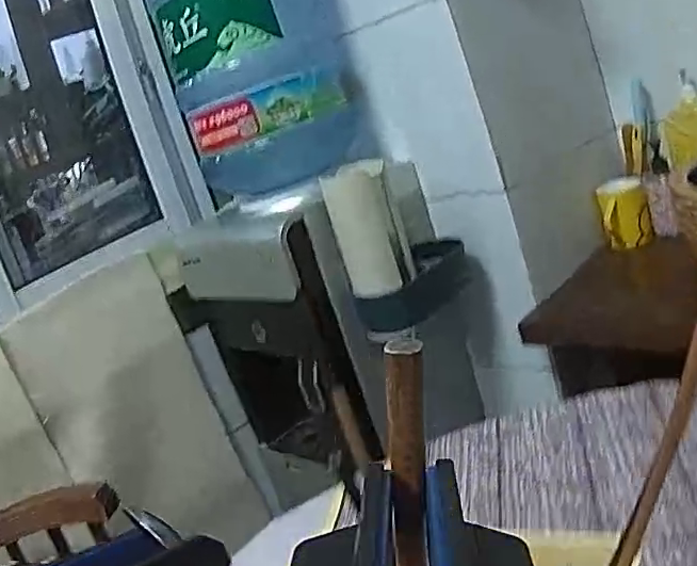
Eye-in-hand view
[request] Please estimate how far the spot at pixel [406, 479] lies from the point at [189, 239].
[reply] 38.4 inches.
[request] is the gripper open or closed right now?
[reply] it's closed around a brown stick-like object.
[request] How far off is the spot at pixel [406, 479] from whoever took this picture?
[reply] 4.7 inches.
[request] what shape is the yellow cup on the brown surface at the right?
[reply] roughly cylindrical
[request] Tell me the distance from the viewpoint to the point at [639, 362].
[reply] 32.9 inches.
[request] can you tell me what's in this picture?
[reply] a gripper holds a brown stick-like object over a table with a streaky grey covering, with a water dispenser, a window and a yellow cup on a brown surface in the background.
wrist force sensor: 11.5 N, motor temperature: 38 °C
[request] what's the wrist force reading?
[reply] 11.5 N
